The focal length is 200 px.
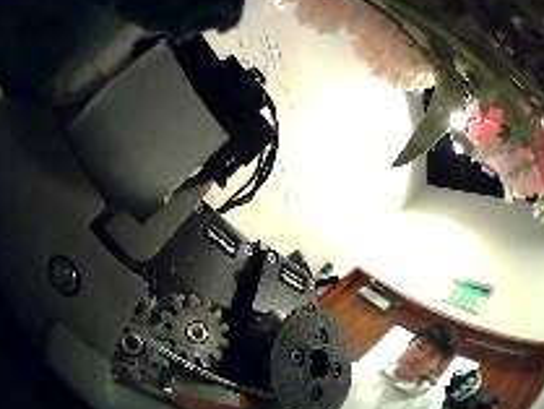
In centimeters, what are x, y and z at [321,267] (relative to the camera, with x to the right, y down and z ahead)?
(37.7, 52.8, 163.6)

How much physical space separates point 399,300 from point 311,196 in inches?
40.24

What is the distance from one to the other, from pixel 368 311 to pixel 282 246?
32.45 inches

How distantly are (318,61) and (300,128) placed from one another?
1.575ft

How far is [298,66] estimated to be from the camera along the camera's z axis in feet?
3.240

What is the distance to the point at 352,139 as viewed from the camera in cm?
132.1

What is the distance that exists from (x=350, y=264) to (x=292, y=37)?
5.879 feet

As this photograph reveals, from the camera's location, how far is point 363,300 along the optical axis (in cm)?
145.2

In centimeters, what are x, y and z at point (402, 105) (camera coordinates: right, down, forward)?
(121.8, -87.6, 141.8)

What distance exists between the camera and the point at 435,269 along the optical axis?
122.3 cm

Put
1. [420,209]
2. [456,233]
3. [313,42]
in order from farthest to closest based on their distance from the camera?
[420,209], [456,233], [313,42]

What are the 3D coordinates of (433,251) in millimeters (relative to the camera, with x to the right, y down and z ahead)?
(1274, 505, 1342)

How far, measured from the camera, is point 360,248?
1730mm

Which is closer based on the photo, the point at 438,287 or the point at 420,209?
the point at 438,287

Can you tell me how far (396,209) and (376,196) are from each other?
0.449 metres

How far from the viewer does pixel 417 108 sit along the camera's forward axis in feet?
4.998

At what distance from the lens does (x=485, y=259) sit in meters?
1.004

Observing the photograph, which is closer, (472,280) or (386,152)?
(472,280)

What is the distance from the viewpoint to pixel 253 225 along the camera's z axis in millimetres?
1270

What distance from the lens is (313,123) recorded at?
1.166 metres

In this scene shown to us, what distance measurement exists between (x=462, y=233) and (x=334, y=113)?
1.579m

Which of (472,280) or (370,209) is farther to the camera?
(370,209)

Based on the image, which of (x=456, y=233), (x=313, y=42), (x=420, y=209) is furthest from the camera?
(x=420, y=209)
